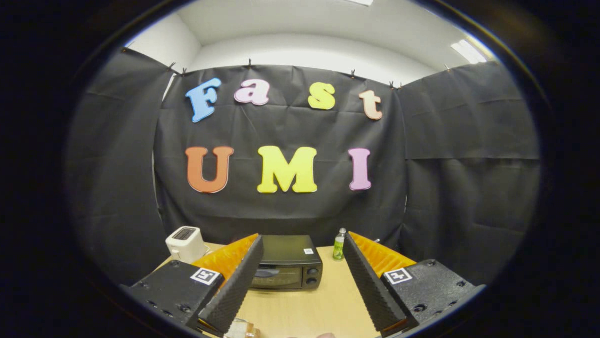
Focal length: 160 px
The white toaster @ (185,243) appears at a camera distance of 462 mm.
The black toaster oven @ (287,263) appears at a camera distance of 418 mm.
Point (215,136) appears at a camera distance of 864 mm.
Point (174,180) appears at a camera distance of 772 mm.
The small green bottle @ (338,246) appears at a camera distance of 635 mm.
Point (410,233) appears at a camera distance of 843 mm.
The black toaster oven @ (287,263) lies at a distance from the white toaster @ (185,243) of about 439 mm.
Looking through the camera, point (215,82) is about 858 mm away.
